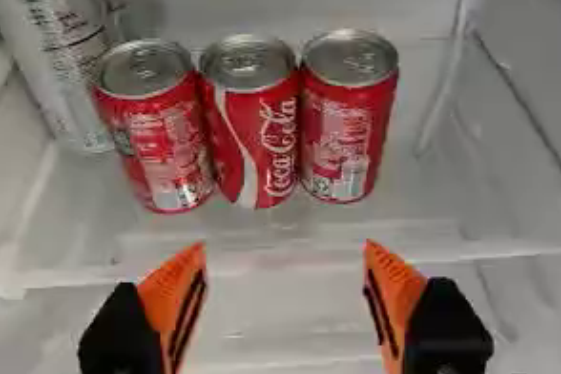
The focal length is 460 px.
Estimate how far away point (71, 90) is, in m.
0.303
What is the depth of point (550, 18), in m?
0.337
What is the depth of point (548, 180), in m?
0.345
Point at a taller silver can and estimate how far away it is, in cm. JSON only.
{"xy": [46, 25], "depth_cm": 27.0}
